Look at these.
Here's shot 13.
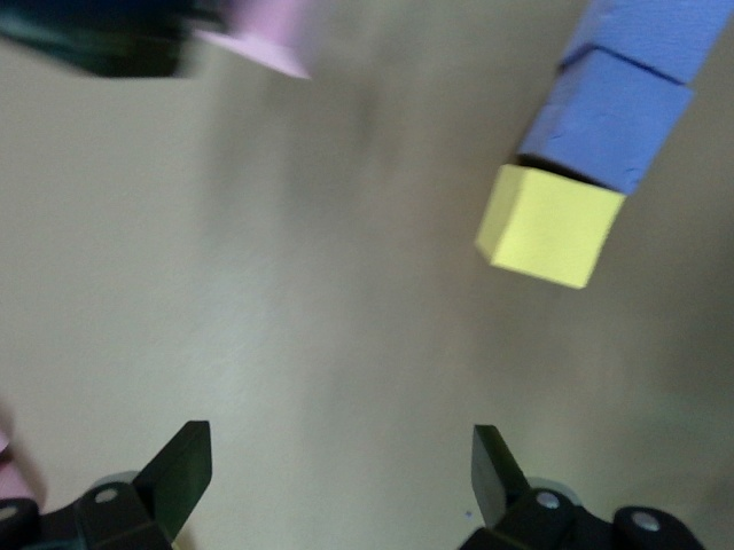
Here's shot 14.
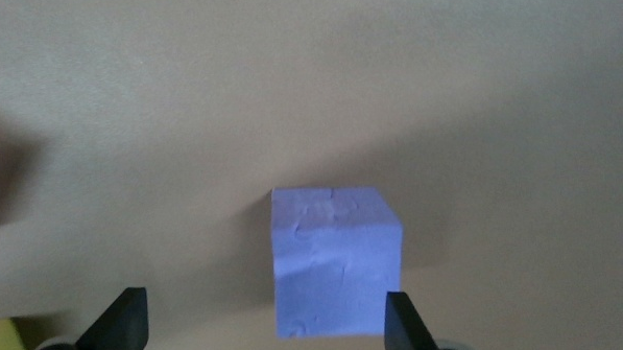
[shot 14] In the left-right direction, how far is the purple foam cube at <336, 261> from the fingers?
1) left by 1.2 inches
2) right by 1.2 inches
2
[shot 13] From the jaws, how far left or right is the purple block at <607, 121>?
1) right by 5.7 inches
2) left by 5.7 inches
1
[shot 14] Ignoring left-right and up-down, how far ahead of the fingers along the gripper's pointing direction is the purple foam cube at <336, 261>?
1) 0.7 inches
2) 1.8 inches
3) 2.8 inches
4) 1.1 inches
4
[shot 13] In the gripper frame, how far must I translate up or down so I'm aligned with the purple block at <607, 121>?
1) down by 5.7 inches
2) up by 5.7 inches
2
